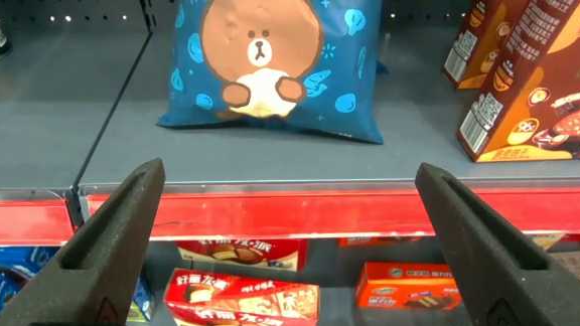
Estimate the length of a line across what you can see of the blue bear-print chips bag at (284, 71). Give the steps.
Real size ≈ 16.5 cm
Edges: (171, 71), (375, 71)
Apparent size = 375 - 171 = 204 px
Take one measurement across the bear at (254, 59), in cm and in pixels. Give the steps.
Real size ≈ 8.6 cm
Edges: (204, 59), (318, 59)
Apparent size = 318 - 204 = 114 px
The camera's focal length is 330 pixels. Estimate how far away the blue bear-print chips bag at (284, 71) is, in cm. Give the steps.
Depth = focal length * real size / apparent size = 330 * 16.5 / 204 = 26.7 cm
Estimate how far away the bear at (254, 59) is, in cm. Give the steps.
Depth = focal length * real size / apparent size = 330 * 8.6 / 114 = 24.9 cm
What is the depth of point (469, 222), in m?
0.091
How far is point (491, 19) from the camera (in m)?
0.297
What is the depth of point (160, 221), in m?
0.275
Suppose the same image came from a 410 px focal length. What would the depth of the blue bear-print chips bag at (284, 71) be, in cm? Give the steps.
Depth = focal length * real size / apparent size = 410 * 16.5 / 204 = 33.2 cm
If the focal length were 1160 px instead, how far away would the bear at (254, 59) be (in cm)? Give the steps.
Depth = focal length * real size / apparent size = 1160 * 8.6 / 114 = 87.5 cm
